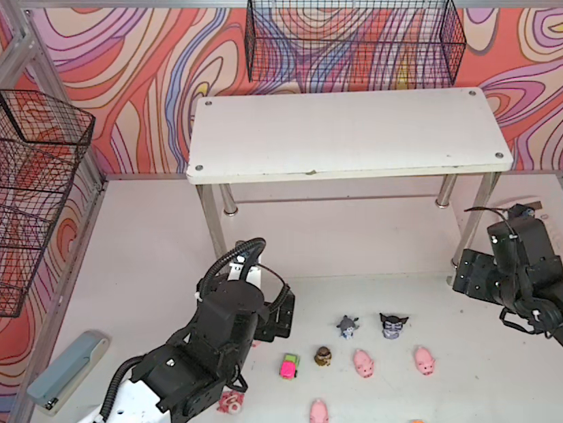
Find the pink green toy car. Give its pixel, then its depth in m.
(288, 366), 0.898 m
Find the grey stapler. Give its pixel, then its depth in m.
(72, 366), 0.870 m
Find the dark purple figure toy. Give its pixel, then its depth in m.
(392, 325), 0.918 m
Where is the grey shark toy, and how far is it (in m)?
(347, 326), 0.937 m
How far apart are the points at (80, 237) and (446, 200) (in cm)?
84.3
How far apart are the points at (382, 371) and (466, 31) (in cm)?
68.2
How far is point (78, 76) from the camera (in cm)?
104.0
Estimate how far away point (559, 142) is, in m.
1.212
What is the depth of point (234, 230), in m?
1.085
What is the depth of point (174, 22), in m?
0.976
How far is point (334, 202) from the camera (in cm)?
109.7
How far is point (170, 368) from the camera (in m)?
0.554
